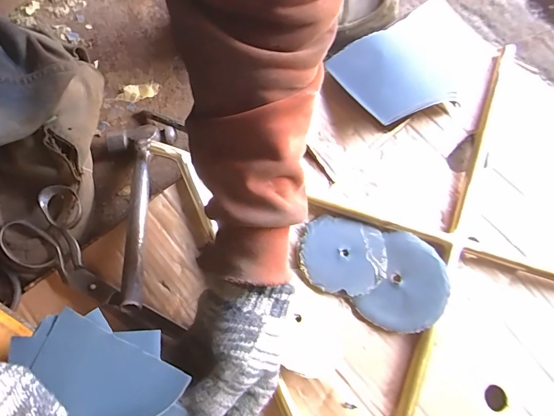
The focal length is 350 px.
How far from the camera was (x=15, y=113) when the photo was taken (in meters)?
0.292

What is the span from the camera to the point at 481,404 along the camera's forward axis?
1.262 ft

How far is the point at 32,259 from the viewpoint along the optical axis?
1.112 ft

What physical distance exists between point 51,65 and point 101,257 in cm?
20.2

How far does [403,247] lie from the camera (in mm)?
409

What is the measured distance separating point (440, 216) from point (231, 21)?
1.104ft

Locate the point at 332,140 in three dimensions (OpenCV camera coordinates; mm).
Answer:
(67, -84, 449)

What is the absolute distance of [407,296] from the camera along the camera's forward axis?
0.390 metres

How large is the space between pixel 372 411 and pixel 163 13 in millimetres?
599

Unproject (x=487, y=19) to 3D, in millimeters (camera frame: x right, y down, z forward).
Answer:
(334, -302, 608)

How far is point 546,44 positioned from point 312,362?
2.009ft

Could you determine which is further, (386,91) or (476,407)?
(386,91)

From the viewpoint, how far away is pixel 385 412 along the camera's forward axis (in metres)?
0.362

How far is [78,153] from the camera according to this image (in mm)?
366

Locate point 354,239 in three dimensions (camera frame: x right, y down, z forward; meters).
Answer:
(0.085, 0.035, 0.407)

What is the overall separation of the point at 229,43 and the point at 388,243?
0.917ft

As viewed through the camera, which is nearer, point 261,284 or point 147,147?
point 261,284

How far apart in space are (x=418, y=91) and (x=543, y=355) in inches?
12.64

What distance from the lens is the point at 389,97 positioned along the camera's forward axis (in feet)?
1.427

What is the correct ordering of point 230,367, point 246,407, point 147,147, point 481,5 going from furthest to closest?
point 481,5, point 147,147, point 246,407, point 230,367

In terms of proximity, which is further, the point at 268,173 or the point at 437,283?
the point at 437,283

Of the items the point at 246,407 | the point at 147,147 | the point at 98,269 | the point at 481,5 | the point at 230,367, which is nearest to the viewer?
the point at 230,367

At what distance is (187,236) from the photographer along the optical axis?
390 millimetres
